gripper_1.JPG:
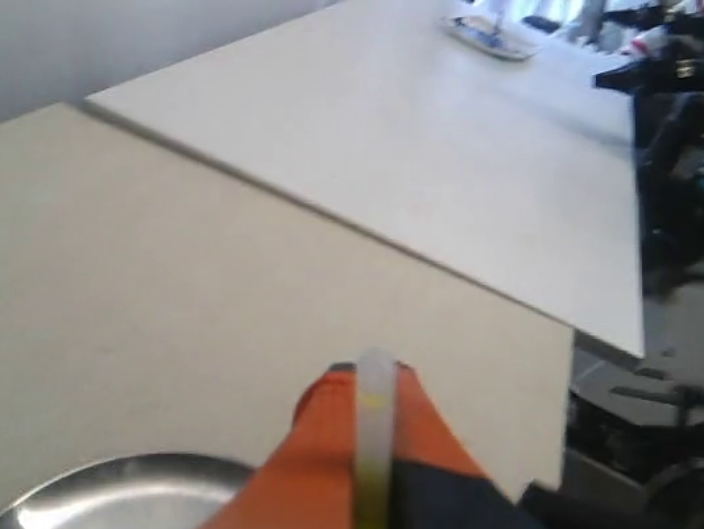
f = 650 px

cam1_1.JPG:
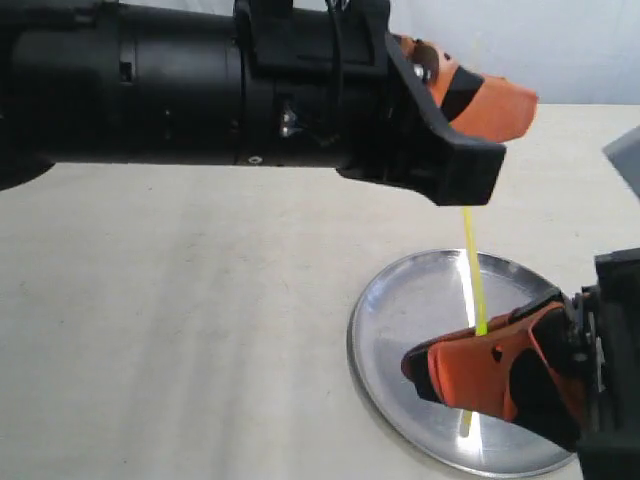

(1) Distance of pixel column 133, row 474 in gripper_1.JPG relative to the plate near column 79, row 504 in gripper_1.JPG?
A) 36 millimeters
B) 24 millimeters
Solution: A
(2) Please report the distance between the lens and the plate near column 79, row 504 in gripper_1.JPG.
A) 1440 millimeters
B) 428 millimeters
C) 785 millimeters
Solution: B
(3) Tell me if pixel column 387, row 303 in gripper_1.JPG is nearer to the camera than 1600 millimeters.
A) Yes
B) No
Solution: A
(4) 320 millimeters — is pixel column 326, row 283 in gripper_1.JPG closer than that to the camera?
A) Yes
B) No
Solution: B
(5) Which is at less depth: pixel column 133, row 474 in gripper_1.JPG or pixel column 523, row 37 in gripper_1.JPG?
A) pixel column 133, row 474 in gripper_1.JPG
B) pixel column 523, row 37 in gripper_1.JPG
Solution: A
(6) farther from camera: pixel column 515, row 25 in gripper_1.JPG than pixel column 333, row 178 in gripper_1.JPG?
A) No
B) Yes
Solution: B
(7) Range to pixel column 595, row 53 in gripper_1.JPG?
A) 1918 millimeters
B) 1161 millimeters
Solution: A
